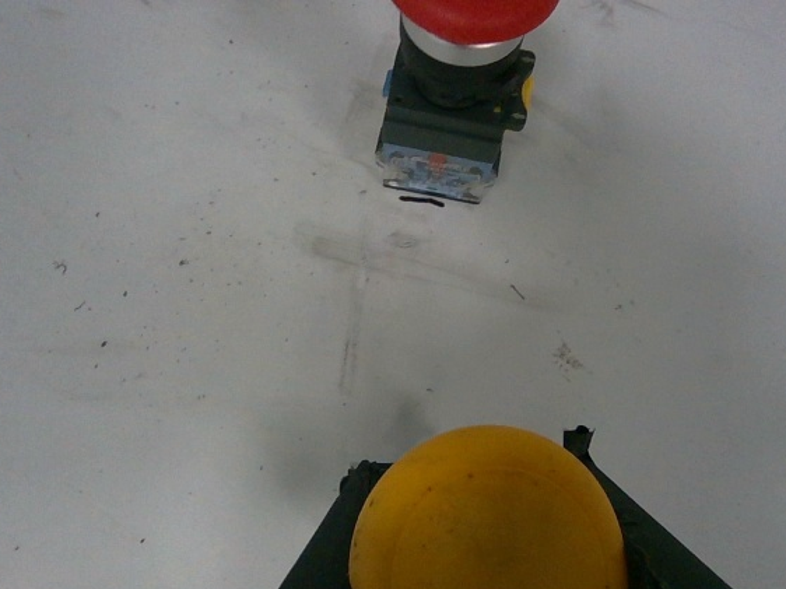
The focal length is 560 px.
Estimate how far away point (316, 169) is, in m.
0.180
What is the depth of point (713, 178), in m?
0.186
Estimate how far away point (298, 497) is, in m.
0.156
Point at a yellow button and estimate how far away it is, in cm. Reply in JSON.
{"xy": [486, 565], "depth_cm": 7.0}
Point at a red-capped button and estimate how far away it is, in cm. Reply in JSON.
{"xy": [462, 21], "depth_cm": 11.4}
